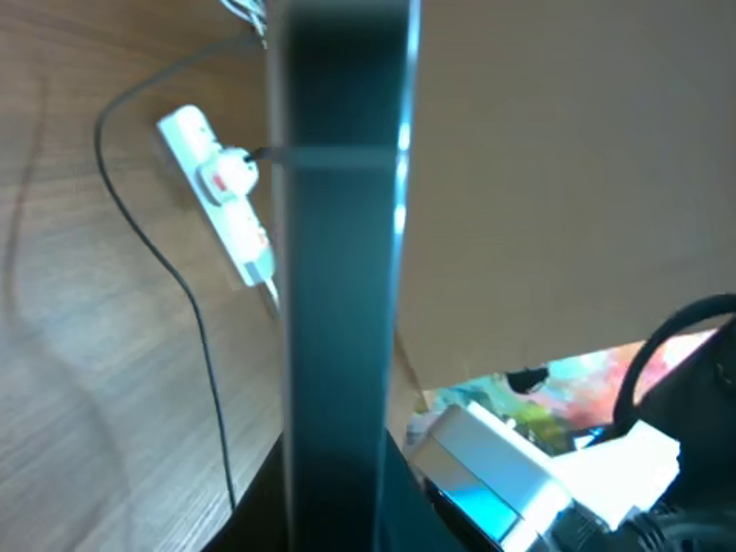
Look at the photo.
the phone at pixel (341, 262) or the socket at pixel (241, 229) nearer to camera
The phone.
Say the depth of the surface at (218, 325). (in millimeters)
497mm.
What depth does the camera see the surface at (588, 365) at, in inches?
92.7in.
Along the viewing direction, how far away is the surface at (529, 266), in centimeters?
90.6cm.
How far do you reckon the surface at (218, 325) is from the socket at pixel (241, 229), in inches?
4.4in.
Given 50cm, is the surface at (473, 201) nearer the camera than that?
No.
